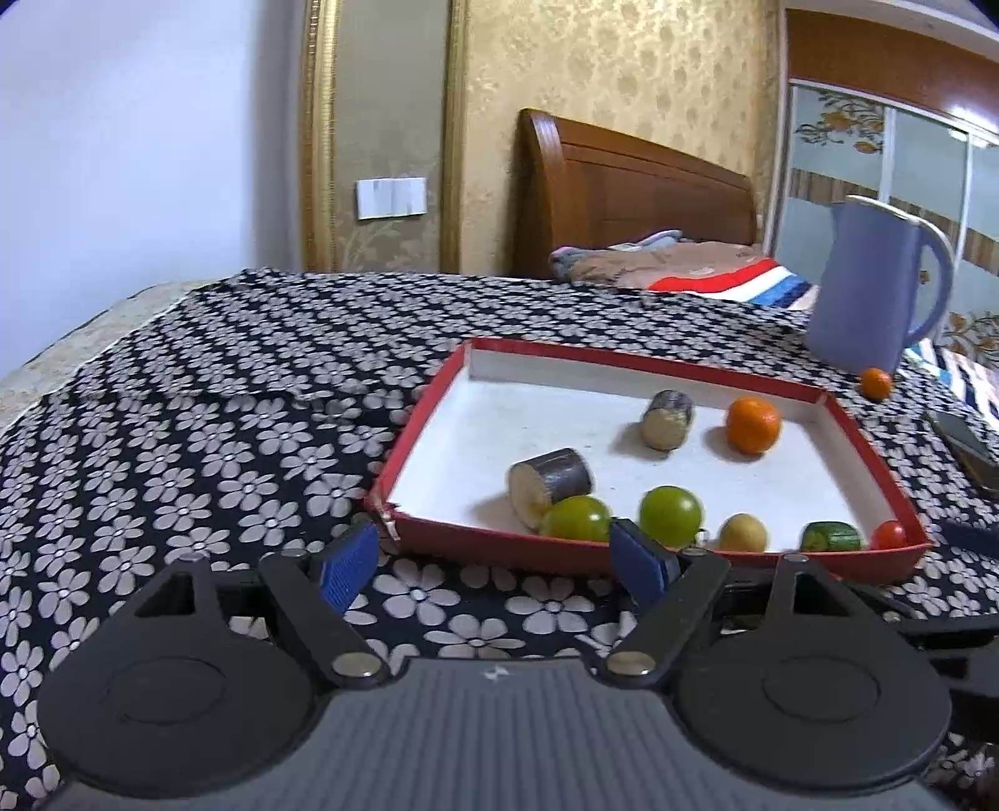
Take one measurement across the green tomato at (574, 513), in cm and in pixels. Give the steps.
Physical size ≈ 2.1 cm
Edges: (573, 539), (576, 495)
Size in the image = sqrt((576 - 573)^2 + (539 - 495)^2) = 44 px
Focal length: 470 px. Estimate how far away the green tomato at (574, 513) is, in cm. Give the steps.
Distance from the camera = focal length * physical size / size in the image = 470 * 2.1 / 44 = 22.4 cm
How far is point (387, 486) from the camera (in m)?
0.225
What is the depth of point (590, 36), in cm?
114.5
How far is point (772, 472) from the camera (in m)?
0.288
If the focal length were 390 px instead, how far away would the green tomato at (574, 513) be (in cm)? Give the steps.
Distance from the camera = focal length * physical size / size in the image = 390 * 2.1 / 44 = 18.6 cm
